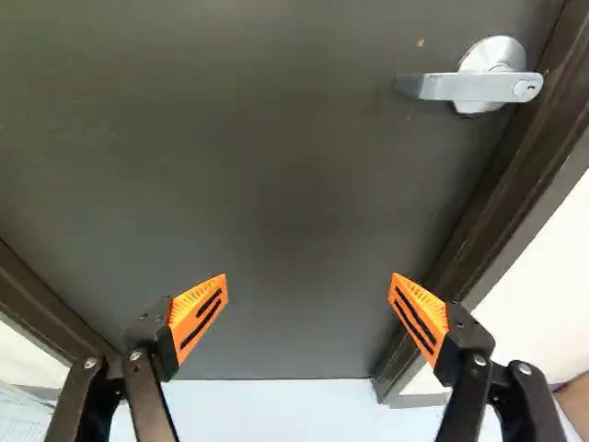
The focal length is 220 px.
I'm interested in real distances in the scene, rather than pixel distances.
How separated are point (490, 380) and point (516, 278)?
384 millimetres

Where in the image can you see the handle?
(469, 85)

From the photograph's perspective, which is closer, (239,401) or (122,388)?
(122,388)

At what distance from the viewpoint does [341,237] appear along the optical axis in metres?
0.420

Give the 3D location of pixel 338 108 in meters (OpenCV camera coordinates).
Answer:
(0.047, -0.161, 0.288)

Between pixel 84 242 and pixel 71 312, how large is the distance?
0.885 ft

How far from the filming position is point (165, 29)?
238 mm

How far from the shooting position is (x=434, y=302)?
5.57 inches

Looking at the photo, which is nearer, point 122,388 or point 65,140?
point 122,388

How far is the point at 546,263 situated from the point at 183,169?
1.938 ft

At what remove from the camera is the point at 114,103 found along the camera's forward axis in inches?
11.05

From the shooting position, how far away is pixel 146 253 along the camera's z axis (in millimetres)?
443

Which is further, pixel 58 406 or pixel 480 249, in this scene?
pixel 480 249

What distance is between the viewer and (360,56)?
0.256 meters

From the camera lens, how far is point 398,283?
170 mm

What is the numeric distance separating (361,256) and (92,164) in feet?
1.585

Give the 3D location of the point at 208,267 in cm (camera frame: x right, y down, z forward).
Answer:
(-19.8, 7.7, 46.6)

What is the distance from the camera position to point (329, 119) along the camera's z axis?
296 millimetres
